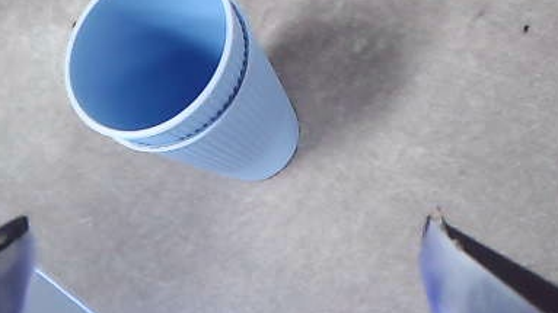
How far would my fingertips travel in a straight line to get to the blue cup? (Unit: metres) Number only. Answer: 0.223
